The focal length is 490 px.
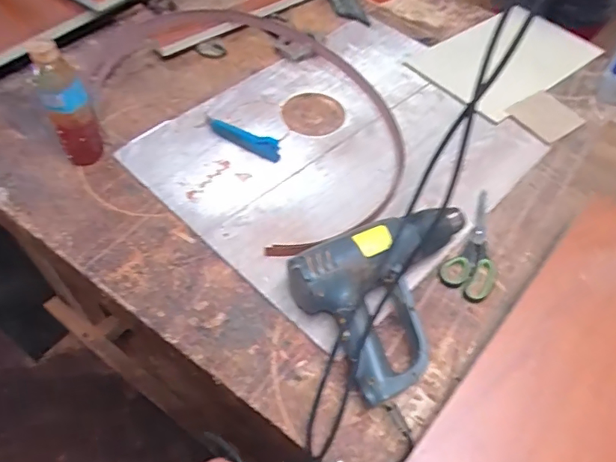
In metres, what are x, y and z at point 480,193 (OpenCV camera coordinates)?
(0.264, -0.057, 0.748)

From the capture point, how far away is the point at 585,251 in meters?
0.597

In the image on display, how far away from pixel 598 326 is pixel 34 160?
82.3 cm

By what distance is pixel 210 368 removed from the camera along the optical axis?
580 millimetres

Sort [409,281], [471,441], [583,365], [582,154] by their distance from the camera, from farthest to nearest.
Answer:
1. [582,154]
2. [409,281]
3. [583,365]
4. [471,441]

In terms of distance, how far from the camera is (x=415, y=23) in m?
1.024

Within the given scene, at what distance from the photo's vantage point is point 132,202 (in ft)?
2.400

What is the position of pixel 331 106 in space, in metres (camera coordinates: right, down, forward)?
(0.041, -0.217, 0.861)

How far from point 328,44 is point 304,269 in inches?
21.47

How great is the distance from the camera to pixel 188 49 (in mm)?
939

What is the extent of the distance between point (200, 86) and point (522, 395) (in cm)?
75.6

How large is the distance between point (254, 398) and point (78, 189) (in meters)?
0.425

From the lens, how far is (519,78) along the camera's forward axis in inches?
34.08

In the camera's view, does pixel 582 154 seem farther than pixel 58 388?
No

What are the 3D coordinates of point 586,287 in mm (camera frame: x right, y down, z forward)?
(328, 66, 570)

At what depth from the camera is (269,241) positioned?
676mm

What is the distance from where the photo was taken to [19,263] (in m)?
1.191

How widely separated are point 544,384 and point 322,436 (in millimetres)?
244

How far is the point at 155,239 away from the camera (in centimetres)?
68.8

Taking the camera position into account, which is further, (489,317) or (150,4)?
(150,4)

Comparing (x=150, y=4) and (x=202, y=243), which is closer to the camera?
(x=202, y=243)

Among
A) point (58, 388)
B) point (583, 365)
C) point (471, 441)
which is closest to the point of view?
point (471, 441)

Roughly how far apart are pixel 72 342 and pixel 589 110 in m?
1.445
